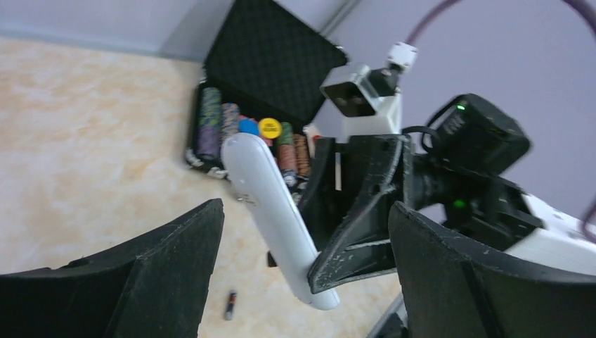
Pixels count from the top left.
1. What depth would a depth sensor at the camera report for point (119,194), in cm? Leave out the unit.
44.2
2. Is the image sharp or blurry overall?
The image is somewhat blurry overall, particularly in the background.
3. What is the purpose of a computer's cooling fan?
It moves air to carry heat away from the computer's components.
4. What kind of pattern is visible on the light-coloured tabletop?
A mottled, blotchy pattern
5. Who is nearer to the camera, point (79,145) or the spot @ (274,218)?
spot @ (274,218)
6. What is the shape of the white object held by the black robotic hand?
It is elongated with rounded edges.
